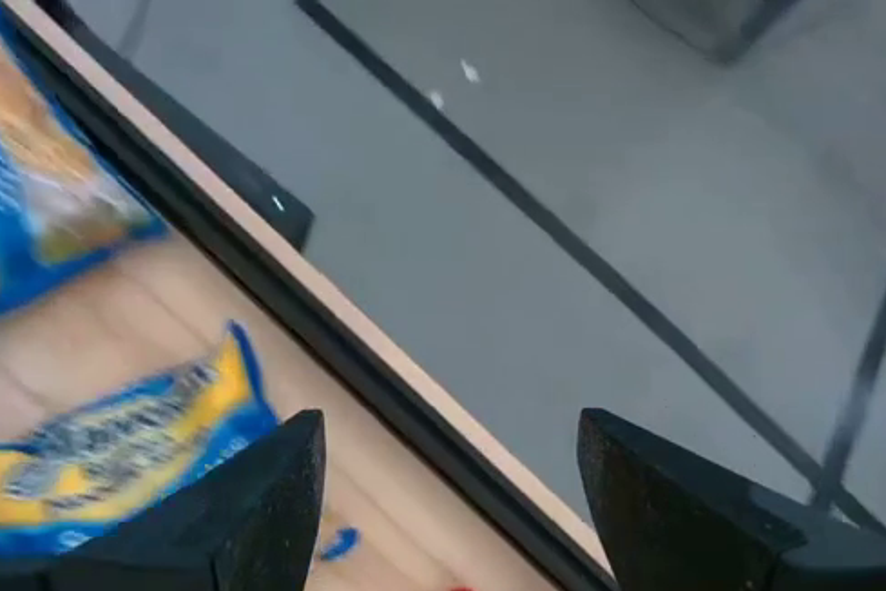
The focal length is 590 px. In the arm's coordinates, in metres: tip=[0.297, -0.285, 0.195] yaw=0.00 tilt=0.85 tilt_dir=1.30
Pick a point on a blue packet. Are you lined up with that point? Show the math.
Blue packet: at (100, 445)
Spot straight below the gripper: (298, 545)
Offset right in the picture ~ -0.094 m
Offset up in the picture ~ 0.034 m
Picture right, in the arm's axes = (cos(yaw), sin(yaw)) = (cos(0.00), sin(0.00)) = (1.000, 0.000)
Picture up, in the arm's axes = (-sin(yaw), cos(yaw)) = (0.000, 1.000)
Move = offset right * picture right + offset up * picture up = -0.094 * (1.000, 0.000) + 0.034 * (0.000, 1.000) = (-0.094, 0.034) m
Goal = tip + move = (0.297, -0.285) + (-0.094, 0.034) = (0.203, -0.251) m
Length of the move = sqrt((-0.094)**2 + 0.034**2) = 0.100 m
Lined up (within 0.02 m)? 0.100 >= 0.02, so no
